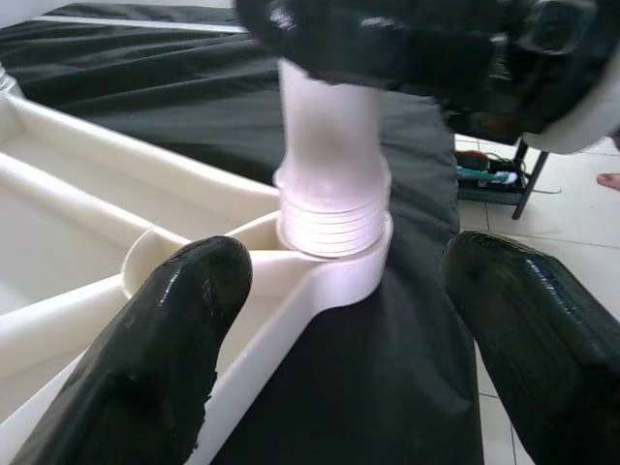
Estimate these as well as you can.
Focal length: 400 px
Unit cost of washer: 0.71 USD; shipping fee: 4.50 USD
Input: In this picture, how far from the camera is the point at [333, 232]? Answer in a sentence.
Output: From the viewpoint of this photo, the point at [333, 232] is 0.198 meters away.
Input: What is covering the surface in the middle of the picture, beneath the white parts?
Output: It is a black sheet that looks like plastic or fabric.
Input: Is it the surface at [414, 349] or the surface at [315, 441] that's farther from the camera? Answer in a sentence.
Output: Ranking the surface at [414, 349] and the surface at [315, 441] by depth, the farther comes out as the surface at [414, 349].
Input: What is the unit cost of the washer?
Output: The unit cost of the washer is 0.71 USD.
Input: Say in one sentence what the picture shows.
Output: A close-up view from a gripper with black fingers shows a white cylindrical part at the corner of a white ribbed frame on a black-covered surface.
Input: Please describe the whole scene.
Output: Glossy black gripper fingers surround a white ribbed cylindrical part that sits at the corner of a white frame with raised ribs. The frame rests on a surface draped in black sheeting. In the background there is a light tiled floor with a dark rack or stand holding some items.
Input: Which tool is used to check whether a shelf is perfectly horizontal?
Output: A spirit level
